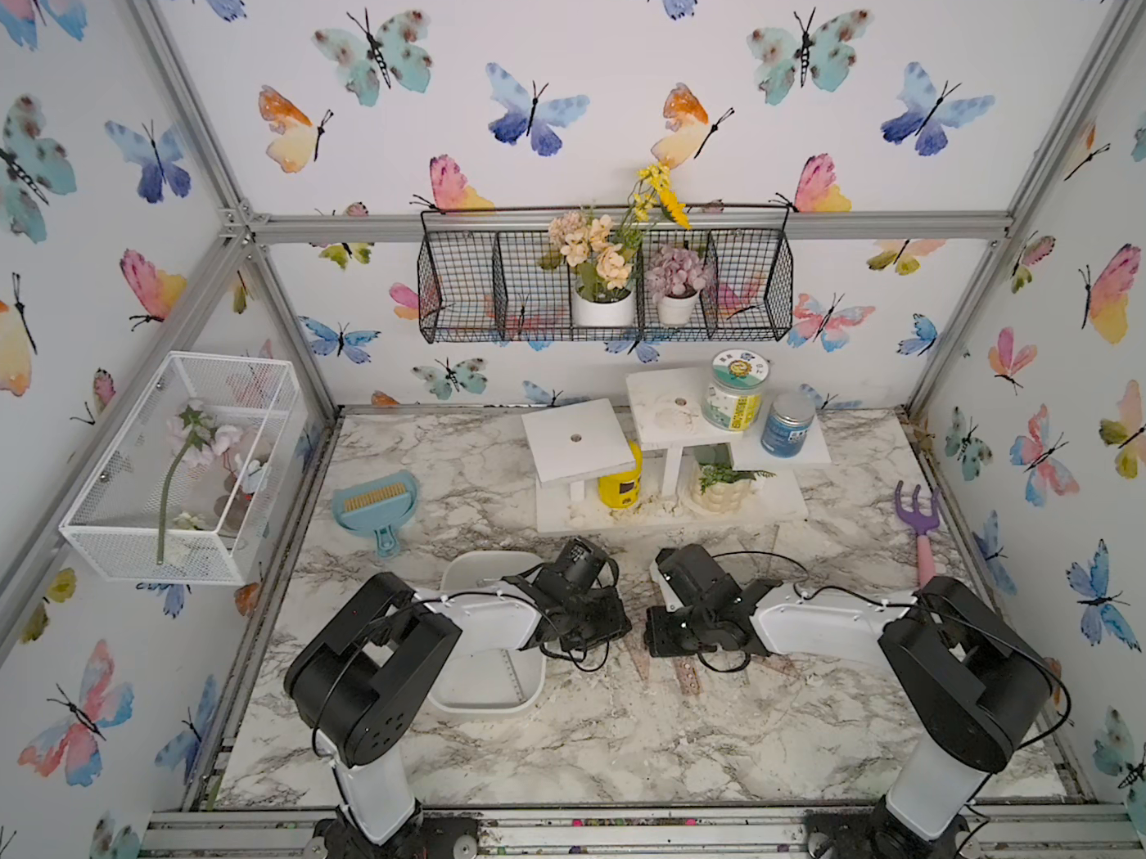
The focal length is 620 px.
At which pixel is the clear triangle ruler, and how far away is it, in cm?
(760, 548), 104.1 cm
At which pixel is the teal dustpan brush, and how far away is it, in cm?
(376, 505), 107.3 cm
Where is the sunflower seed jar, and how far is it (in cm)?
(733, 403), 84.5 cm
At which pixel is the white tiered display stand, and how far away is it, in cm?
(660, 465), 103.0 cm
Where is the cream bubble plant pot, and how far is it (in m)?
(721, 489), 1.002 m
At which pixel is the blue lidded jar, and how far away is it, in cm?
(790, 415), 89.4 cm
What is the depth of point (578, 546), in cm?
76.0
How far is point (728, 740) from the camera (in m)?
0.843
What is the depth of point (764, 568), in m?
1.011
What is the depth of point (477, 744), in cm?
83.8
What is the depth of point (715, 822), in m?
0.783
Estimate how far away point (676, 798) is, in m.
0.798
